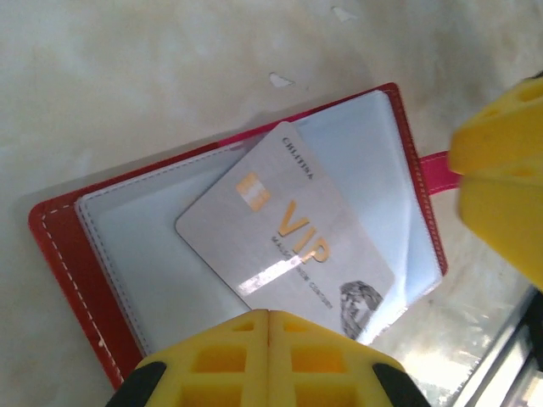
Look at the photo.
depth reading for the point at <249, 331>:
78 mm
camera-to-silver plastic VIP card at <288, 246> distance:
117 mm
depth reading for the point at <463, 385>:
197 mm
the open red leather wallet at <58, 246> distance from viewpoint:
87 mm
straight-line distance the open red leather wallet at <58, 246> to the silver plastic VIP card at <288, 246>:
70 mm
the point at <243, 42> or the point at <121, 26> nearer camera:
the point at <121, 26>
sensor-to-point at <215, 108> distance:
116 mm
